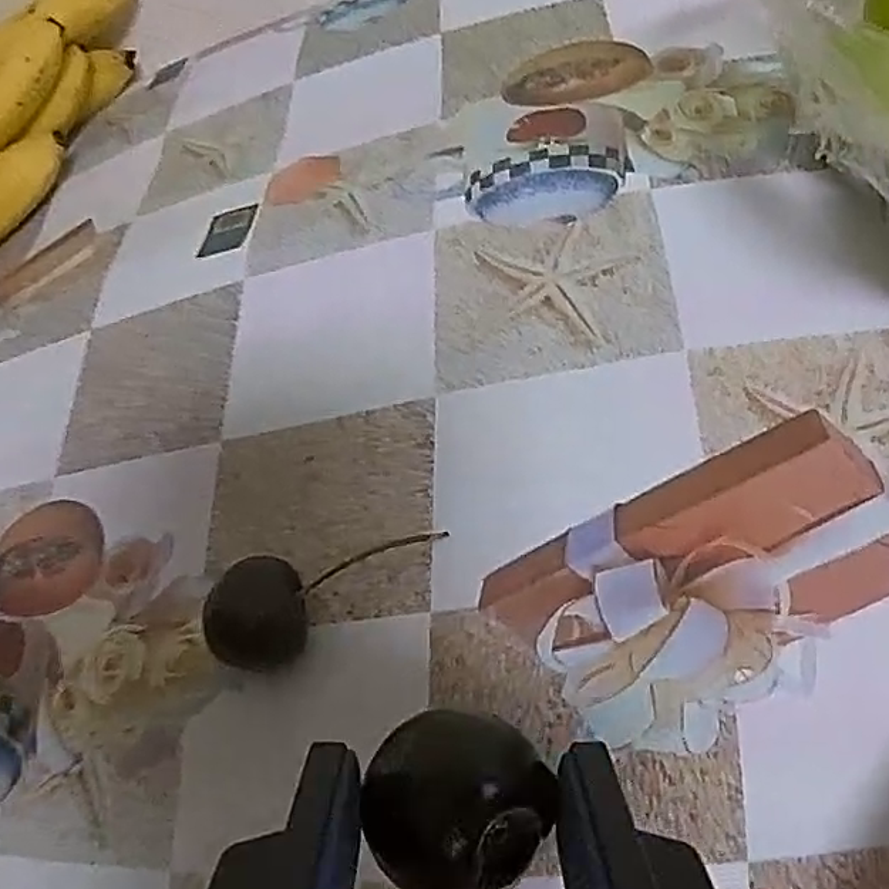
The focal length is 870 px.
Any idea how wide the dark round fruit at (455, 802) is (cm)? -> That'd be about 2.7 cm.
Give the depth of the dark round fruit at (455, 802) relative to the camera. (Unit: cm) -> 11.4 cm, roughly.
